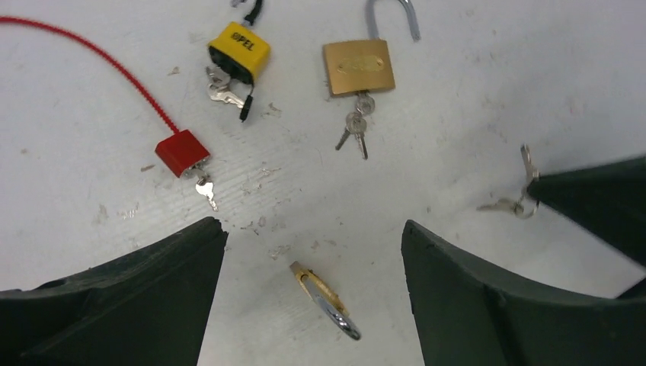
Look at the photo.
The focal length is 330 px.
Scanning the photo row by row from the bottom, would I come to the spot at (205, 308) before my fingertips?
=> Yes.
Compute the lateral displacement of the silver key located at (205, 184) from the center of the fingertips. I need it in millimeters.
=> Left: 102 mm.
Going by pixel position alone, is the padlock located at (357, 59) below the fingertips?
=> No.
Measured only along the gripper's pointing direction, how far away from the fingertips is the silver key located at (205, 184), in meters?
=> Around 0.11 m.
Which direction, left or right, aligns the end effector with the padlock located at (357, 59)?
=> Right.
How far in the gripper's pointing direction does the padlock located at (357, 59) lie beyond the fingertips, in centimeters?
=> Around 22 cm.
